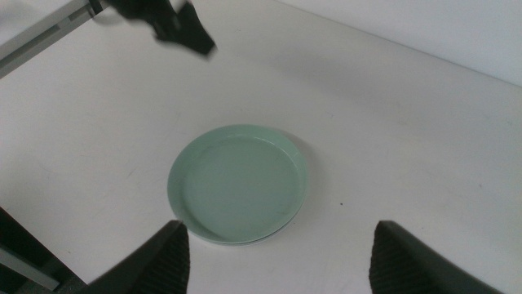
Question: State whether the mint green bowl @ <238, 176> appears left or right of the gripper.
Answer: Left, I think.

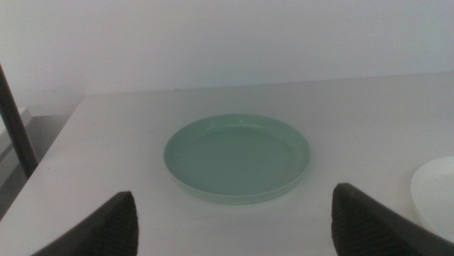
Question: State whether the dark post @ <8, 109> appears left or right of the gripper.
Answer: Left, I think.

